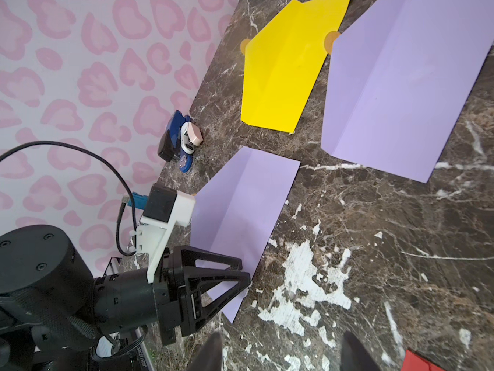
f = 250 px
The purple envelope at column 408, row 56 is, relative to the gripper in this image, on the right.
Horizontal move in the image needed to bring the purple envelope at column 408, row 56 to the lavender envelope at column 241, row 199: left.
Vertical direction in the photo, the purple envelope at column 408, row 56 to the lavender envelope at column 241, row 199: down.
